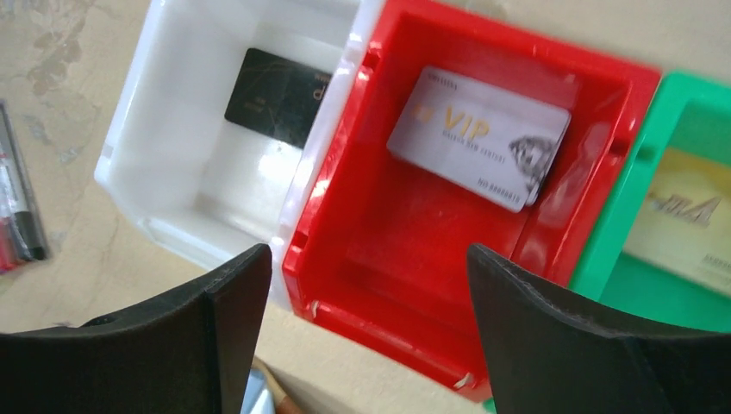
<question>For a two-finger grasp, how wide is the thin credit card near (476, 133) (mm)? Digits only.</question>
<answer>59</answer>
<question>How long would the thin credit card near (476, 133) be if I held it up to a ruler (mm)? Digits only.</question>
<answer>88</answer>
<question>the thin credit card near (476, 133) vs the black card near (278, 95), which is further away</question>
<answer>black card</answer>
